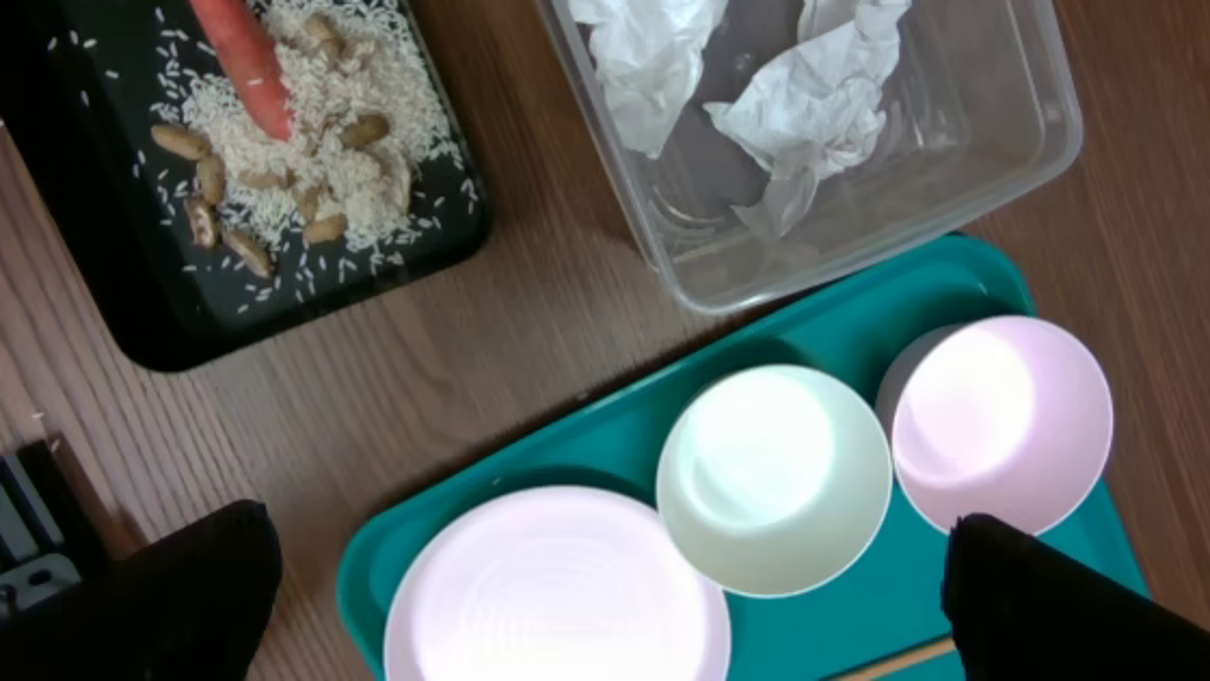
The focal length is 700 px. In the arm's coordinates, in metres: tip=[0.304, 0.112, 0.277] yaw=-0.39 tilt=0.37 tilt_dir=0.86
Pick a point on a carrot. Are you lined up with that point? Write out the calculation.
Carrot: pixel (238, 39)
Going straight down, the gripper lands at: (550, 300)
Offset right in the image ~ -0.144 m
Offset up in the image ~ 0.125 m
Image right, in the arm's axes = (cos(yaw), sin(yaw)) = (cos(-0.39), sin(-0.39)) = (0.925, -0.380)
Image up, in the arm's axes = (-sin(yaw), cos(yaw)) = (0.380, 0.925)
Move = offset right * image right + offset up * image up = -0.144 * (0.925, -0.380) + 0.125 * (0.380, 0.925) = (-0.086, 0.170) m
Target = tip + move = (0.304, 0.112) + (-0.086, 0.170) = (0.218, 0.282) m
Distance to move = sqrt((-0.086)**2 + 0.170**2) = 0.191 m
Lined up (within 0.02 m)? 0.191 >= 0.02, so no
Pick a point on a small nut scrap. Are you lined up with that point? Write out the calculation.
Small nut scrap: pixel (182, 141)
Going straight down, the gripper lands at: (550, 300)
Offset right in the image ~ -0.181 m
Offset up in the image ~ 0.079 m
Image right, in the arm's axes = (cos(yaw), sin(yaw)) = (cos(-0.39), sin(-0.39)) = (0.925, -0.380)
Image up, in the arm's axes = (-sin(yaw), cos(yaw)) = (0.380, 0.925)
Move = offset right * image right + offset up * image up = -0.181 * (0.925, -0.380) + 0.079 * (0.380, 0.925) = (-0.137, 0.142) m
Target = tip + move = (0.304, 0.112) + (-0.137, 0.142) = (0.167, 0.254) m
Distance to move = sqrt((-0.137)**2 + 0.142**2) = 0.197 m
Lined up (within 0.02 m)? 0.197 >= 0.02, so no
